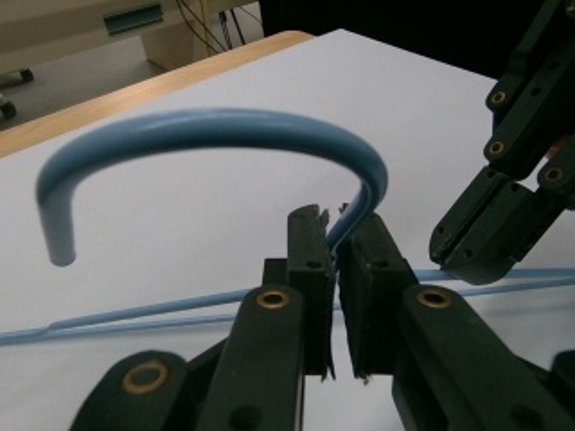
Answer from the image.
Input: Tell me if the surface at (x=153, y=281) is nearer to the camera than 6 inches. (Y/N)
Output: N
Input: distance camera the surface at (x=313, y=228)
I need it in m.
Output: 0.098 metres.
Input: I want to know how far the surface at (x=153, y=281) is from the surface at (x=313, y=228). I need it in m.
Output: Looks like 0.186 metres.
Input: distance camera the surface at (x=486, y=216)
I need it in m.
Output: 0.138 metres or so.
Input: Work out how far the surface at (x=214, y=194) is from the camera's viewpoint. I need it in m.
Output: The surface at (x=214, y=194) sits about 0.313 metres away.
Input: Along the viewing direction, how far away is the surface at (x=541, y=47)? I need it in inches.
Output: It's about 5.6 inches away.
